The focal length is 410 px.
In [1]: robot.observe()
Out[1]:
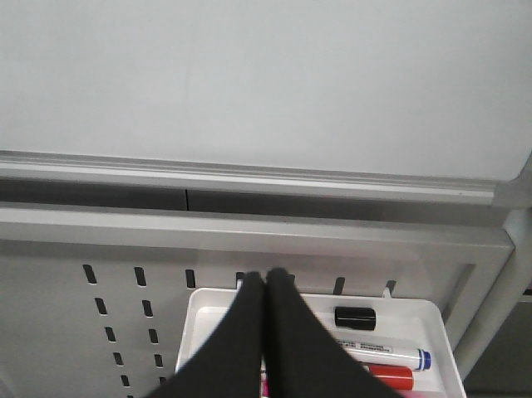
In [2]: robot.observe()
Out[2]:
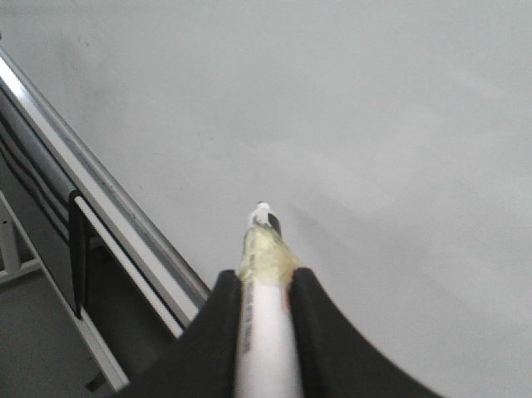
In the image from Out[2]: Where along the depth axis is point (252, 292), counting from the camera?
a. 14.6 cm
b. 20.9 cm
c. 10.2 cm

c

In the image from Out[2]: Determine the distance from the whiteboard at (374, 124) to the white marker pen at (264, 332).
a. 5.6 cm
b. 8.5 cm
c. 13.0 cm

c

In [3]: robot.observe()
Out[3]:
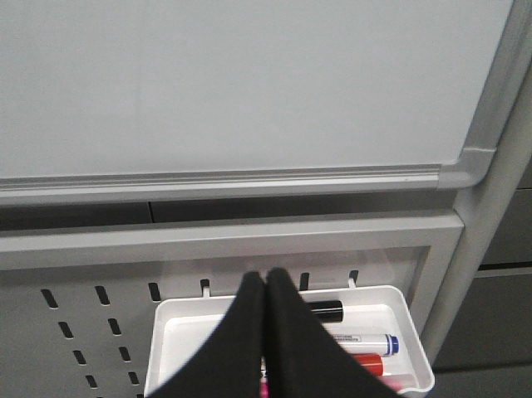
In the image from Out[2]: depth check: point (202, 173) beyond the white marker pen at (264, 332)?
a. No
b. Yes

b

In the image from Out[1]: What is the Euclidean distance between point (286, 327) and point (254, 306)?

1.1 cm

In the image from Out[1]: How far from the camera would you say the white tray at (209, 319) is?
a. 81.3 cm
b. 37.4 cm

b

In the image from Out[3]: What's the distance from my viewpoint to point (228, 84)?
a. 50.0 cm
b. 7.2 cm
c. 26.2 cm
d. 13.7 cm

c

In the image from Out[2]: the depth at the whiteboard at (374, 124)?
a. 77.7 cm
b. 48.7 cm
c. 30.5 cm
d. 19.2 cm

d

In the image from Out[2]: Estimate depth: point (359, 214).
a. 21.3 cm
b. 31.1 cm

a

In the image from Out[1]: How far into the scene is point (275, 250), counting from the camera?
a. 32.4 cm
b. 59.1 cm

a

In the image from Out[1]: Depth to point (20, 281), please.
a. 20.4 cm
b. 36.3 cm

b

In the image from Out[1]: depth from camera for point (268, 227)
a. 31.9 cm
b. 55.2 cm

a

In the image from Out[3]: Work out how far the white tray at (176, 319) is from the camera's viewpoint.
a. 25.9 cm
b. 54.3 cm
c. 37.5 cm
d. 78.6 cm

c

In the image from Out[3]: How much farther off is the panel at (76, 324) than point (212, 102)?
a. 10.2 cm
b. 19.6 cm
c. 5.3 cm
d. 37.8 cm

a

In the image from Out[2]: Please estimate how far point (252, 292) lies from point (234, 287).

0.5 cm

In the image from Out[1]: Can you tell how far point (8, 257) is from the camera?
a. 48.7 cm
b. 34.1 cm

b

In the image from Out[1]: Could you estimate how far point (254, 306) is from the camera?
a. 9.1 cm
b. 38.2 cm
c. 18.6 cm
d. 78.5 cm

a

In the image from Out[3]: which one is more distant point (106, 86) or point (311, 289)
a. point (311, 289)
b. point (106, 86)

a

